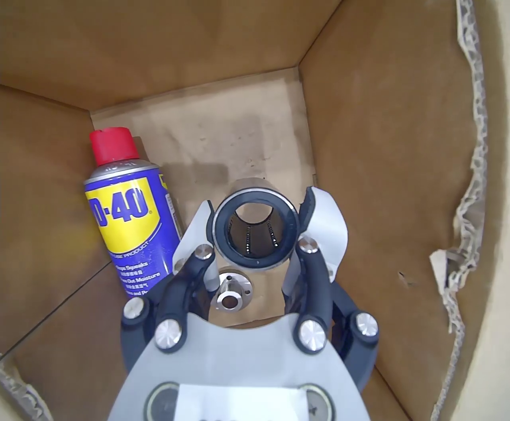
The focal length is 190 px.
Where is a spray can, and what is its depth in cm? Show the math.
Location: (131, 207)
Edge pixels: (97, 221), (167, 193)
Apparent size = √((167 - 97)² + (221 - 193)²) = 75 px
True size ≈ 5.8 cm
Distance = focal length · true size / apparent size = 190 · 5.8 / 75 = 14.7 cm
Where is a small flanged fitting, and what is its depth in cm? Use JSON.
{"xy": [231, 297], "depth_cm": 22.2}
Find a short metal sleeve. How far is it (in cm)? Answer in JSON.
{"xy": [257, 260], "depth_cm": 10.4}
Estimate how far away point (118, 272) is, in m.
0.166
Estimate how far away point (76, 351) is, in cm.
11.9
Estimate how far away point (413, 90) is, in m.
0.079
